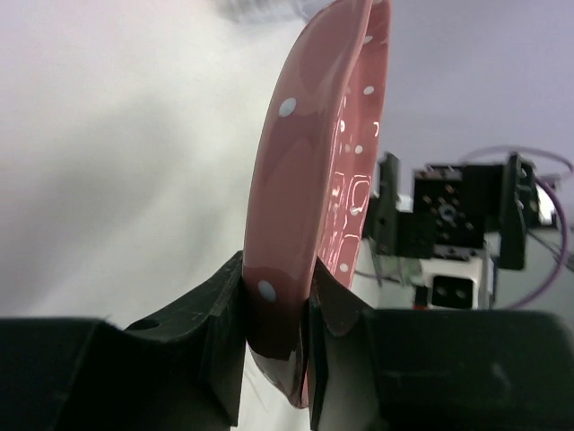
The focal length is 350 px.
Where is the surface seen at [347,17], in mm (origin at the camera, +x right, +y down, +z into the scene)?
(18, -64, 110)

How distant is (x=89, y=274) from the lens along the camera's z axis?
286 mm

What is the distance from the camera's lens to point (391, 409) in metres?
0.032

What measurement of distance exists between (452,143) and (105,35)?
0.793 metres

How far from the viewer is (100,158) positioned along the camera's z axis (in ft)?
0.984

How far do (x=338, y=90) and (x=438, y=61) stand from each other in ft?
2.644

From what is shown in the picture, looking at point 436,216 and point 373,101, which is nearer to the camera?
point 373,101

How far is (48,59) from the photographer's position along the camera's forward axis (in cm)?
26.4

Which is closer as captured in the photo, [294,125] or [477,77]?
[294,125]

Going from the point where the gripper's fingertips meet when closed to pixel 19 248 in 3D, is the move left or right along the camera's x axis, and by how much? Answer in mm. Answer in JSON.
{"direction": "left", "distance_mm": 182}

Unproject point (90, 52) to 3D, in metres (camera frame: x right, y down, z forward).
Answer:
(-0.169, -0.142, 0.294)

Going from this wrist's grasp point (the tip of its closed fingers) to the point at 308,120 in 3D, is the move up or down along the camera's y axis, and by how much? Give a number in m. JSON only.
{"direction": "up", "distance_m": 0.046}

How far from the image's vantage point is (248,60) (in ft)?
1.744

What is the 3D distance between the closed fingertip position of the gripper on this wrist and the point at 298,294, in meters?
0.042

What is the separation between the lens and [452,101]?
2.656 ft

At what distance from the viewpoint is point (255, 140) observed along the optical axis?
539 millimetres

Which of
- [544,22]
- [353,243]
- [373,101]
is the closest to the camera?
[373,101]

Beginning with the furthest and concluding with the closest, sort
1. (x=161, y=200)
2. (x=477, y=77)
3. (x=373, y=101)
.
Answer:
1. (x=477, y=77)
2. (x=161, y=200)
3. (x=373, y=101)

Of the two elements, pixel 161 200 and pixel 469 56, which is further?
pixel 469 56

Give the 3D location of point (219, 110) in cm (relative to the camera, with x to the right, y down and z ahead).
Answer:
(-9.2, -14.3, 45.8)

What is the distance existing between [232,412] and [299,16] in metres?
0.776

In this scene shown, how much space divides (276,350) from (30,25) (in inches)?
11.63

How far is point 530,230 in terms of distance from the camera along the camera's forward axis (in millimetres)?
336

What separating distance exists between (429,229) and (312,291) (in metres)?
0.296

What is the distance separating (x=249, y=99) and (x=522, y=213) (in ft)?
1.274

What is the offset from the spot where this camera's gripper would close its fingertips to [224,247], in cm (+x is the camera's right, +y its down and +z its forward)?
(-7.9, 1.9, 30.9)

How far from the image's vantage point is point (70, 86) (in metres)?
0.278
